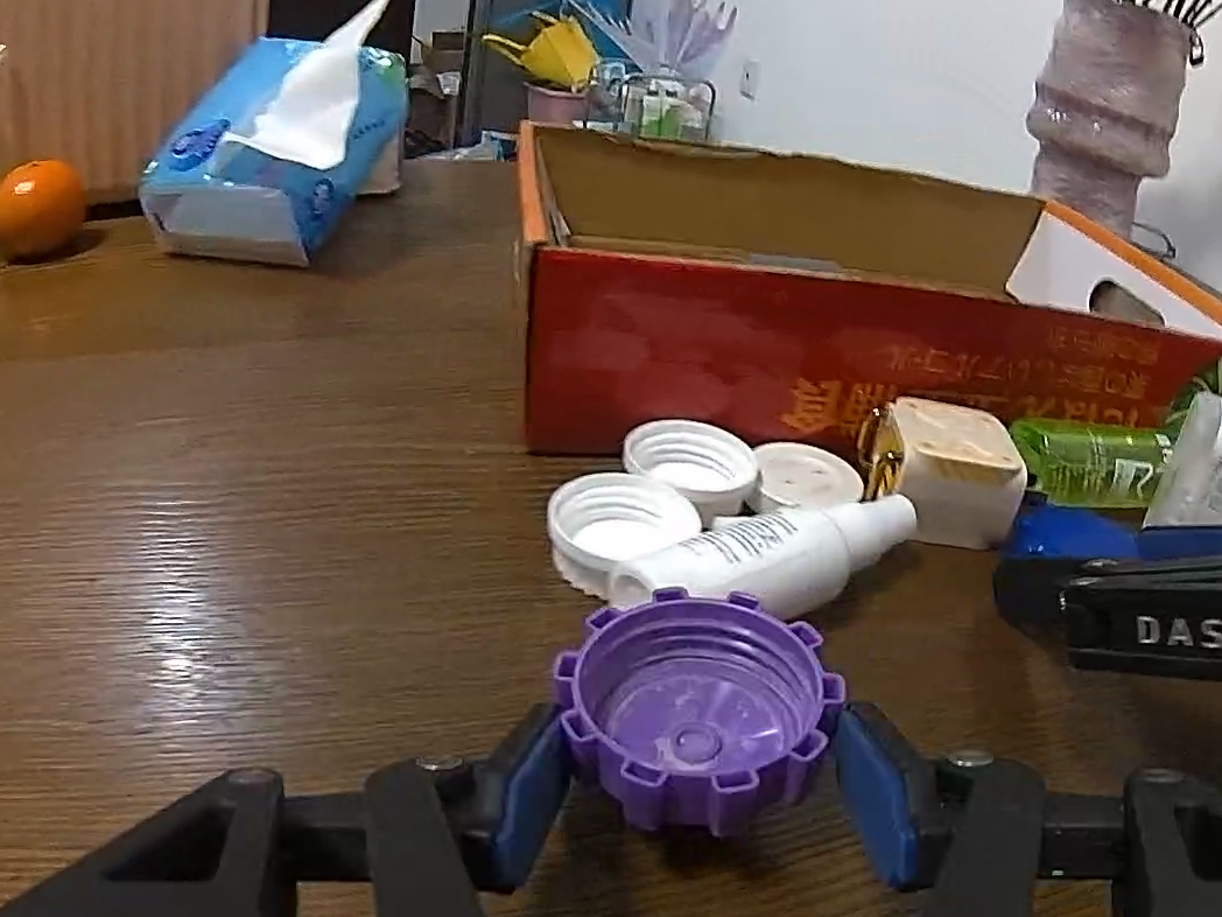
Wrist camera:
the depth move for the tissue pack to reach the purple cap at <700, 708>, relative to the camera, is closer
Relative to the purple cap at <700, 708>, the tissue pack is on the left in the image.
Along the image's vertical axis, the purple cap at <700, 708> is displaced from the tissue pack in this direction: down.
